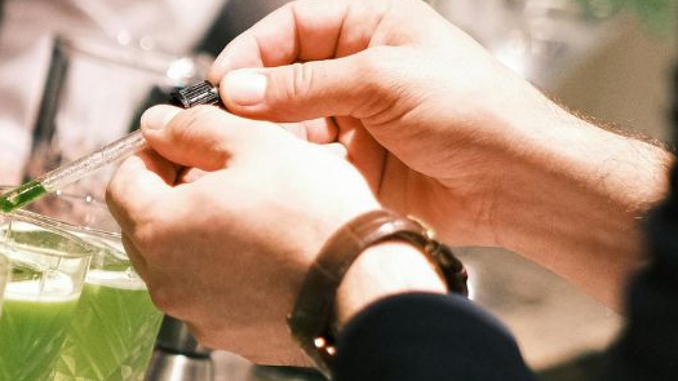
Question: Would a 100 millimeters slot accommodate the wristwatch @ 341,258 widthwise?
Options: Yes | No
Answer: Yes

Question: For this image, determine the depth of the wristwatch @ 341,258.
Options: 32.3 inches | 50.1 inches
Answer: 32.3 inches

